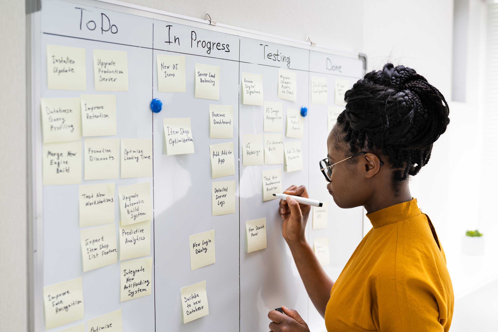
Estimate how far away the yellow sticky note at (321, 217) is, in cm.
135.3
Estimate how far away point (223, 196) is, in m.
1.06
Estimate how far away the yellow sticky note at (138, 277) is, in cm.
89.7
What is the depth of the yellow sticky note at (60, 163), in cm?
77.2
